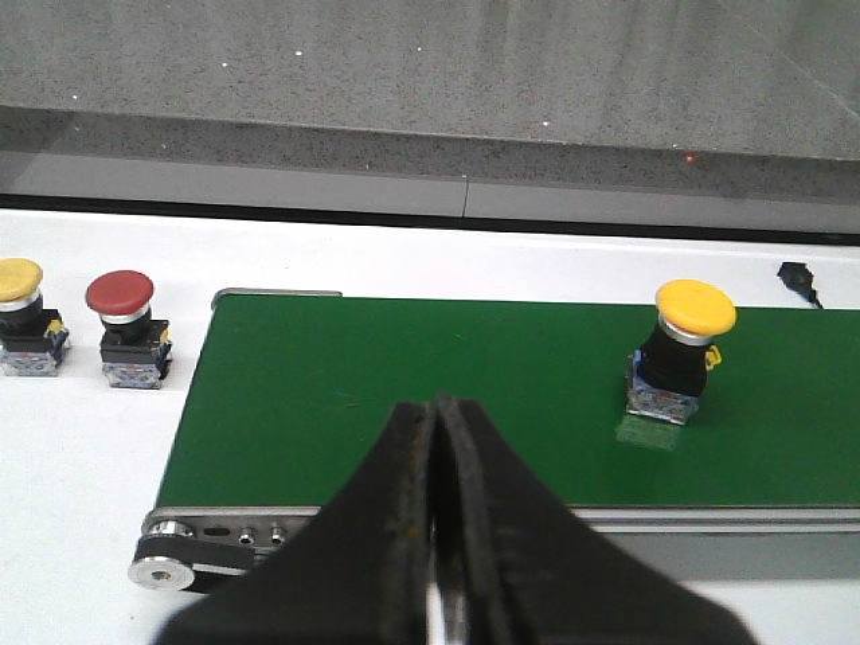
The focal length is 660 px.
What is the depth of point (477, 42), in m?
0.722
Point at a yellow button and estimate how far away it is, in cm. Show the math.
Position in the image: (691, 305)
Opposite edges: (657, 307), (734, 307)
Span in the image = 734 - 657 = 77 px
Physical span ≈ 3.7 cm
Distance from the camera = focal length × physical span / span in the image = 660 × 3.7 / 77 = 31.7 cm
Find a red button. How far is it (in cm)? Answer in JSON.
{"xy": [121, 292], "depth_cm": 40.2}
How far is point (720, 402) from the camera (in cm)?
37.7
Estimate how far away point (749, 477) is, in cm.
33.9
